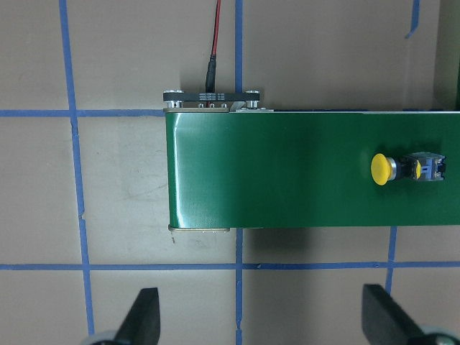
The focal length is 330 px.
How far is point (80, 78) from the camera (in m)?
0.472
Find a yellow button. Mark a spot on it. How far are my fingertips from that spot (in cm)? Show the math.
Where the fingertips would meet: at (257, 293), depth: about 16.0 cm
Yellow button: at (381, 167), depth: about 40.9 cm
Ahead = object depth - fingertip depth = 40.9 - 16.0 = 24.9 cm
Right of the fingertips: about 17.1 cm
Down from the fingertips: about -6.6 cm
Straight-line distance = sqrt(ahead^2 + right^2 + down^2) = sqrt(24.9^2 + 17.1^2 + (-6.6)^2) = 30.9 cm
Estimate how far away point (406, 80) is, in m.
0.479
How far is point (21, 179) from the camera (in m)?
0.497
